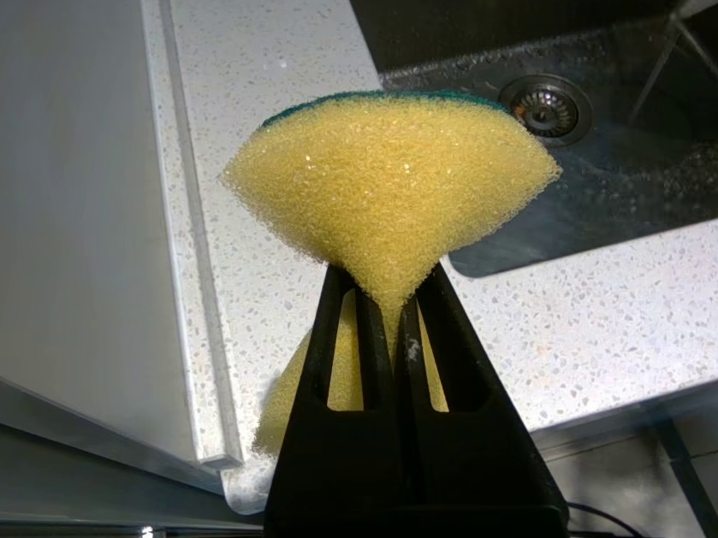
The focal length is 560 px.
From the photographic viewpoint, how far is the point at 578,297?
1.176ft

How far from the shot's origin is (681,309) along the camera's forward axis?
0.355 meters

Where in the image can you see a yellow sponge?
(388,180)

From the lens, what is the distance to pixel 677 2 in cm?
75.1

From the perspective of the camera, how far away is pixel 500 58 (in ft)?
2.475

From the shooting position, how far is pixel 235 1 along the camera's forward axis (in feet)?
1.677

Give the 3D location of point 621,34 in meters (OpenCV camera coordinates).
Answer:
(0.357, -0.319, 0.763)

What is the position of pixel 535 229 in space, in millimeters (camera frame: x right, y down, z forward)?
(200, -45, 640)

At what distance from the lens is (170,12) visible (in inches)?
20.06

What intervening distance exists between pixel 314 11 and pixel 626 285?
35.1cm

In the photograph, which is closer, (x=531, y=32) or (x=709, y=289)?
(x=709, y=289)

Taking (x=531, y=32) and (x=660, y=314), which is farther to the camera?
(x=531, y=32)

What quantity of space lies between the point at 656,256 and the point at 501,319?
116 mm

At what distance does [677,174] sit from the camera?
671mm

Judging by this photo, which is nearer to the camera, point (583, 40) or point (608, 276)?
point (608, 276)

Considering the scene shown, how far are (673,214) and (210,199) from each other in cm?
53.4

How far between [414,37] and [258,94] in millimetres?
326

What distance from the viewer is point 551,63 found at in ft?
2.455
